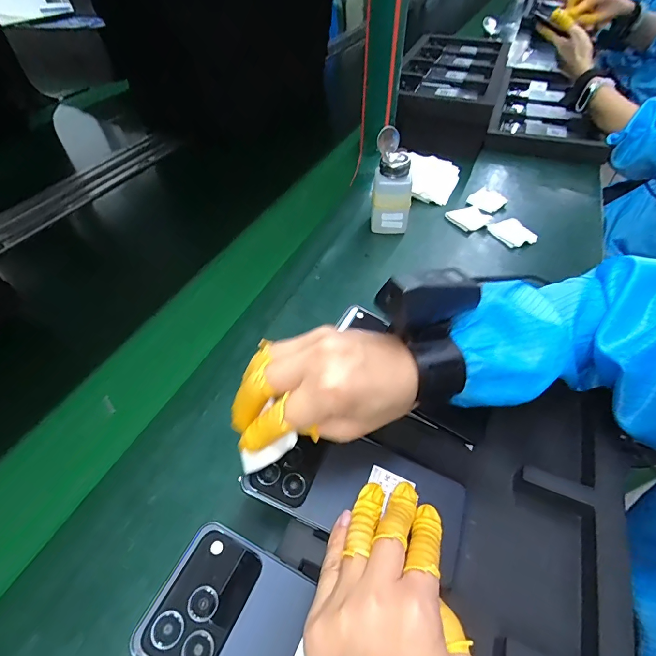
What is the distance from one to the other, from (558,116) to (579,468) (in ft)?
2.477

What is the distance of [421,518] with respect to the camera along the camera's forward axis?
26.6cm

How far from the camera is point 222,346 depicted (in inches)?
16.21

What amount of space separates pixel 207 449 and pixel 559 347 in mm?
295

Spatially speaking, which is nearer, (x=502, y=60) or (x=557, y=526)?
(x=557, y=526)

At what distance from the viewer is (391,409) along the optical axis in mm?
238

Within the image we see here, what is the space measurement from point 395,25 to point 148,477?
1.983 ft

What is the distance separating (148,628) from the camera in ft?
0.711

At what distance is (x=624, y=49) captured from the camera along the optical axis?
80.2 cm

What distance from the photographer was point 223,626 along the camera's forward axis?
22.3cm

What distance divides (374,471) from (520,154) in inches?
26.46

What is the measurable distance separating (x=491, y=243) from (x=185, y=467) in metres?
0.473

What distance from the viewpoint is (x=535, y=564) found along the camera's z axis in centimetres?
27.6

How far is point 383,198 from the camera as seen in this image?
0.519 m

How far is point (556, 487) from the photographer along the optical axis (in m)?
0.287

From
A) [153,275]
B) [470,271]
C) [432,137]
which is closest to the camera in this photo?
[470,271]

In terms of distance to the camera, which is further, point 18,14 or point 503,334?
point 18,14

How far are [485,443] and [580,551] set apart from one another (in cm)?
9.4

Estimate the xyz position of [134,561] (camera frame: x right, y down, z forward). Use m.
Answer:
(-0.145, 0.175, 0.287)

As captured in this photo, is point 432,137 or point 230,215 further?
point 230,215

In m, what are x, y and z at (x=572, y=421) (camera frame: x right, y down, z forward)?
(0.207, 0.079, 0.322)

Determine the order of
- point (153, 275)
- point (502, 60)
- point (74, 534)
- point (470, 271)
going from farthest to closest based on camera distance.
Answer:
point (153, 275)
point (502, 60)
point (470, 271)
point (74, 534)

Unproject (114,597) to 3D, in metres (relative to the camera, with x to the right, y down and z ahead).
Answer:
(-0.152, 0.191, 0.271)
